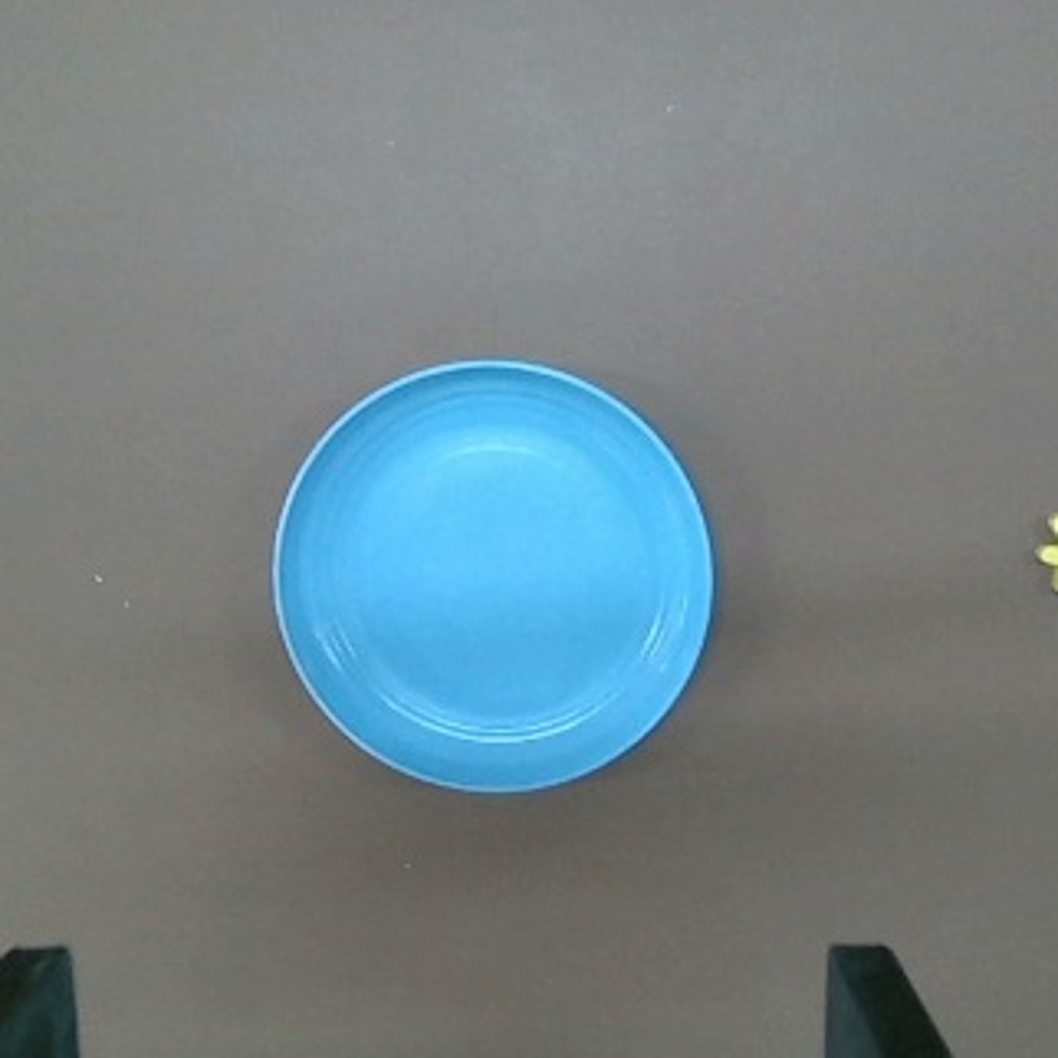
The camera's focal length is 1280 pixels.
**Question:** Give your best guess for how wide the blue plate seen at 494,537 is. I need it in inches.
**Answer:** 7.7 inches

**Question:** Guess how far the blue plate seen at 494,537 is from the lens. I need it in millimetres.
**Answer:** 590 millimetres

